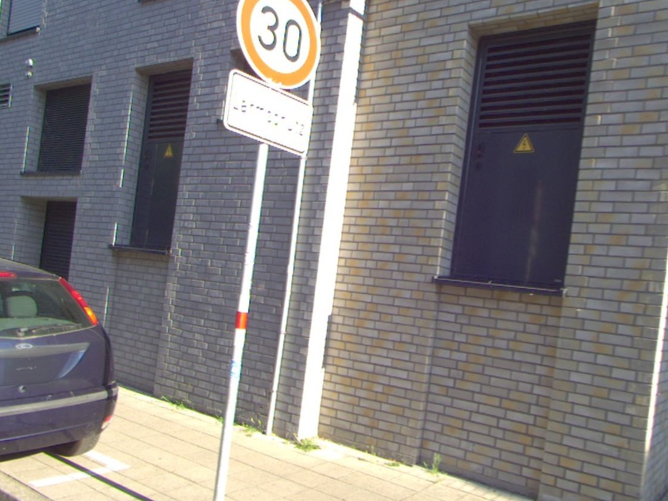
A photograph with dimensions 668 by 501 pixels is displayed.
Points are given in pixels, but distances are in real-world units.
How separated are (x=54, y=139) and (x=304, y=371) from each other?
6.03 m

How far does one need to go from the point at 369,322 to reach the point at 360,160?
157cm

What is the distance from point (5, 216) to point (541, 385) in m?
8.51

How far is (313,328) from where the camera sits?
5764mm

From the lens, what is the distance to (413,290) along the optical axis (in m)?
5.45

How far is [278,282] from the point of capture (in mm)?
6075

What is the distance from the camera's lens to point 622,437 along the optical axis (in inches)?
163

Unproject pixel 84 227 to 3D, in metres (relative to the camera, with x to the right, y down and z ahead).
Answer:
(-3.33, -0.28, 8.32)

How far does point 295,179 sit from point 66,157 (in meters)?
4.69

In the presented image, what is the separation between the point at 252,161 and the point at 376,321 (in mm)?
2176

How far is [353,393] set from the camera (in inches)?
224

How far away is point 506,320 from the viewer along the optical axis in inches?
195

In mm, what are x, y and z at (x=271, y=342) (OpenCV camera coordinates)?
(-628, 900, 6049)

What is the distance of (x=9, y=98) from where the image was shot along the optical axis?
9.97 metres

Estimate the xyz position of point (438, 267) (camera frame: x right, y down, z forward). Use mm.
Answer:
(953, 154, 5365)

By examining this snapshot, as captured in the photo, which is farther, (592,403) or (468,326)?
(468,326)

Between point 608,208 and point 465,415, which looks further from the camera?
point 465,415

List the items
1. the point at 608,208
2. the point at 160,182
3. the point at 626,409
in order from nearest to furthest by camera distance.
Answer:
the point at 626,409
the point at 608,208
the point at 160,182

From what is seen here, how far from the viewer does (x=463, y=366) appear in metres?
5.14

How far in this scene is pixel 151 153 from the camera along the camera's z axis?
26.3 feet

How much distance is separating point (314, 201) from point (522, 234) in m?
2.01

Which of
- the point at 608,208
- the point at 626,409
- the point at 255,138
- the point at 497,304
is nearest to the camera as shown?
the point at 255,138

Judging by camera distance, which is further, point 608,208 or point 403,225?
point 403,225
